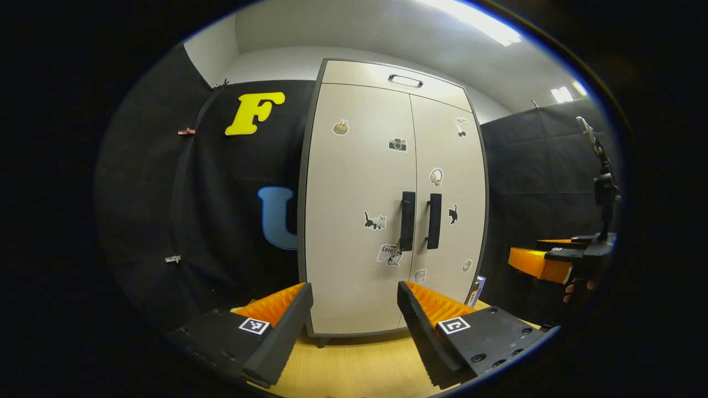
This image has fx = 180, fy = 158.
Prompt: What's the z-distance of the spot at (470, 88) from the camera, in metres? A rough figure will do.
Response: Estimated at 1.10 m.

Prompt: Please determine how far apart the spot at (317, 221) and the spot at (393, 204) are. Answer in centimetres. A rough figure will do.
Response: About 17 cm apart.

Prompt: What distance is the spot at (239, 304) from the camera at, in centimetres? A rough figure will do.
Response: Maybe 66 cm.

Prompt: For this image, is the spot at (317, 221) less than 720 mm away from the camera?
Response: yes

